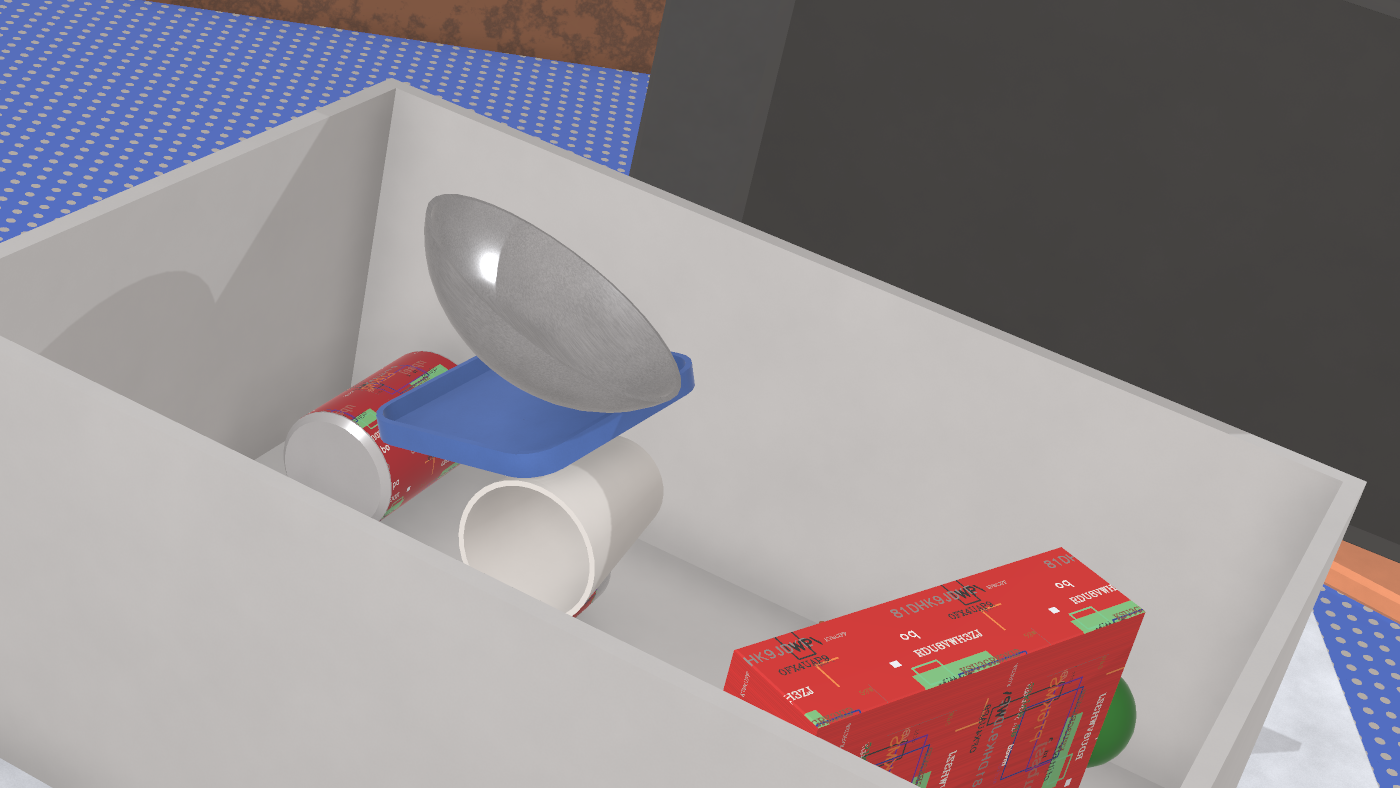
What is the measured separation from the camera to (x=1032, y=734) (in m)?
1.049

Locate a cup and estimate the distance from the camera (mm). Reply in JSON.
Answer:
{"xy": [547, 536], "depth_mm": 1182}

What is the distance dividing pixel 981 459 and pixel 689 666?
7.86 inches

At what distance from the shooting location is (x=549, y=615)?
34.01 inches

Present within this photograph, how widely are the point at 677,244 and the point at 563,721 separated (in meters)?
0.421

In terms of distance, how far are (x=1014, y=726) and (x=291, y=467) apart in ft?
1.505

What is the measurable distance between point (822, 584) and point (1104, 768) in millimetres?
190

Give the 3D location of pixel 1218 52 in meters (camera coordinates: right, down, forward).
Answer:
(0.286, -0.188, 1.204)

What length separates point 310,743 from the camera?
94.6 cm

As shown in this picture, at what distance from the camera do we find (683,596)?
1279 millimetres

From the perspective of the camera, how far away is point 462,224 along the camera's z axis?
3.805 ft

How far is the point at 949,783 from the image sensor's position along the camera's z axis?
102.2 cm

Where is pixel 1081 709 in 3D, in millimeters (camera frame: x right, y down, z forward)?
(186, 154, 1068)

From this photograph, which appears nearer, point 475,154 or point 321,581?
point 321,581

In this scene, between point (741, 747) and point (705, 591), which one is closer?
point (741, 747)

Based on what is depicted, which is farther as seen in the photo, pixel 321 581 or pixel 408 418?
pixel 408 418

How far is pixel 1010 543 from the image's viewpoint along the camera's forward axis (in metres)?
1.205

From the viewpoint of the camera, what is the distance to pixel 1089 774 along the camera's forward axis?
1213 millimetres
